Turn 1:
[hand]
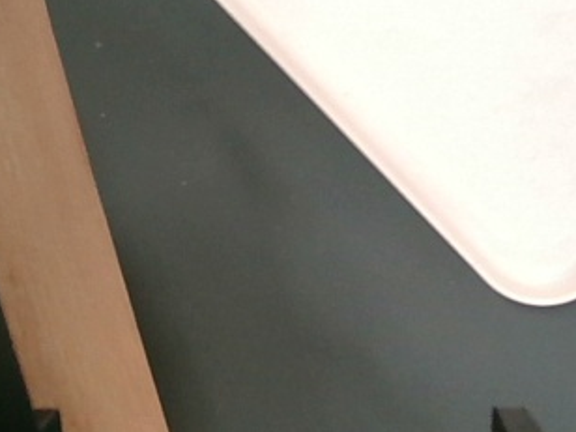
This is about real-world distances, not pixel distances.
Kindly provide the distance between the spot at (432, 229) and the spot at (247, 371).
roughly 13.2 cm
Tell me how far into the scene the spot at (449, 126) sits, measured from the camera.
roughly 34.6 cm
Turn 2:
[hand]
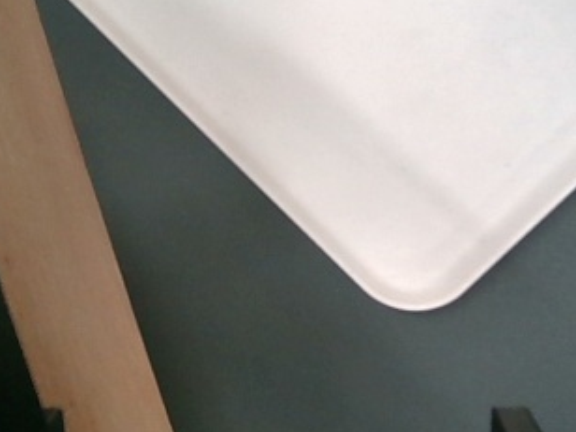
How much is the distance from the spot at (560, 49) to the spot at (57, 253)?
roughly 24.3 cm
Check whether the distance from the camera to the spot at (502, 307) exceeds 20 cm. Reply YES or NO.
YES
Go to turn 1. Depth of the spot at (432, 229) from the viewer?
roughly 36.1 cm
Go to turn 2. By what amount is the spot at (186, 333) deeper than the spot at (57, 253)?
roughly 20.8 cm
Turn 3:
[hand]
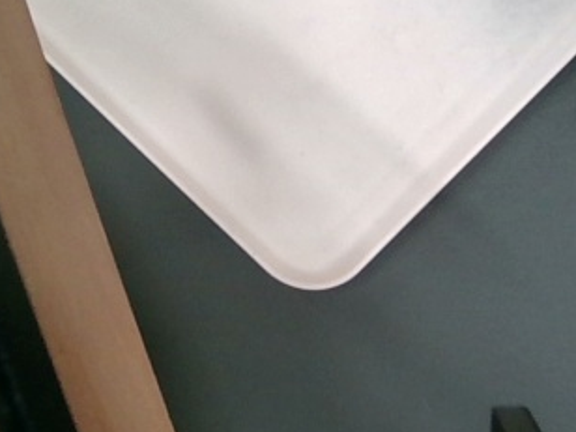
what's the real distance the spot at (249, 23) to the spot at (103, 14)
roughly 7.9 cm
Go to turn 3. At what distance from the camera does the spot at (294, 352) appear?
roughly 40.0 cm
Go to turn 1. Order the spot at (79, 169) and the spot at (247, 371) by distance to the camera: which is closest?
the spot at (79, 169)
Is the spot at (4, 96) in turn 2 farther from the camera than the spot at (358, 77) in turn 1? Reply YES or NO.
NO
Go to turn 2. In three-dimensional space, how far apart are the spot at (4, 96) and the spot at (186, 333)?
roughly 23.5 cm
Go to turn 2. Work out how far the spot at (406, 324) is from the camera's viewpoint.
roughly 37.5 cm
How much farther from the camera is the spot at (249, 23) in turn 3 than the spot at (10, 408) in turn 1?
24.6 cm
